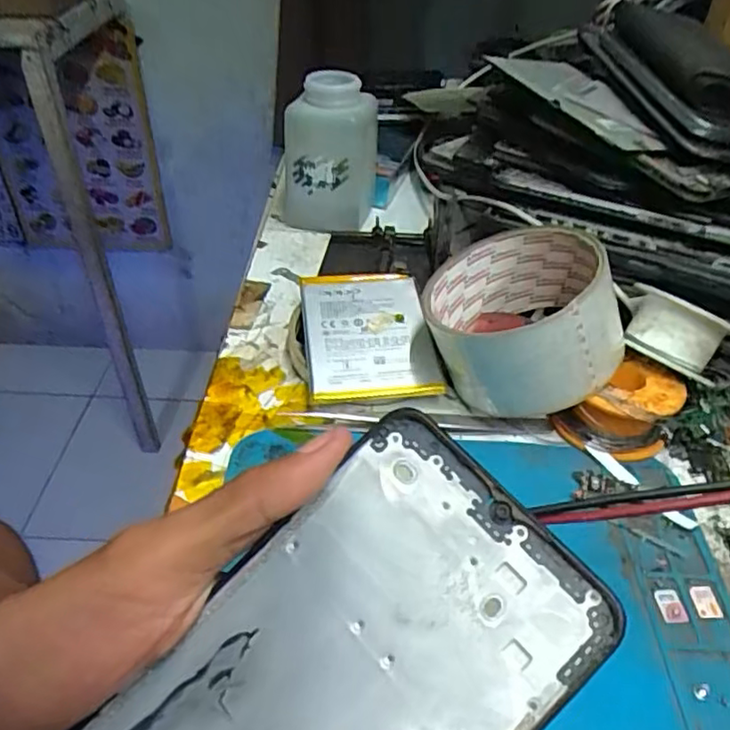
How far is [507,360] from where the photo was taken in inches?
10.40

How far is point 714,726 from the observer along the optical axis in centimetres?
20.3

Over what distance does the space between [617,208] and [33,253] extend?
1.636 m

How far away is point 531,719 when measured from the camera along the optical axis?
135mm

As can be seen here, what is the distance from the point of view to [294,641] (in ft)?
0.491

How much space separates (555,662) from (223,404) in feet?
0.670

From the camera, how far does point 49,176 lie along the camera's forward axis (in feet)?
4.975

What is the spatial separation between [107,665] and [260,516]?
0.046 meters

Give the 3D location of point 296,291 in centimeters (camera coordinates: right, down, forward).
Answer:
(-4.2, -4.5, 38.2)

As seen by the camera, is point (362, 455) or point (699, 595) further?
point (699, 595)

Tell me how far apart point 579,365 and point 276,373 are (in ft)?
0.481

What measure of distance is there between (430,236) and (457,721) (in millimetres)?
327

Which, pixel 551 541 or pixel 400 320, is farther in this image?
pixel 400 320

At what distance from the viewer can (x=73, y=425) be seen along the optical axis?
63.72 inches

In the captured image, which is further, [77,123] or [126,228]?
[126,228]

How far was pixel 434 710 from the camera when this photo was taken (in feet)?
0.457

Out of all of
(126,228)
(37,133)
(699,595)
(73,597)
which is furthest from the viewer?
(126,228)

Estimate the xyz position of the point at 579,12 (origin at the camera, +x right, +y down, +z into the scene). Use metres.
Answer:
(0.222, -0.364, 0.650)

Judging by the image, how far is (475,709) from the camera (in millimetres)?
138

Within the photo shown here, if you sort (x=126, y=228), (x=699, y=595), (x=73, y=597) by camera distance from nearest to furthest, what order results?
(x=73, y=597)
(x=699, y=595)
(x=126, y=228)

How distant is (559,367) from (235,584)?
0.542 ft

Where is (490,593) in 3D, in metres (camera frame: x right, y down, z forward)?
(0.029, 0.052, 0.144)

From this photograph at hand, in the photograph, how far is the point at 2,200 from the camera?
1561 mm
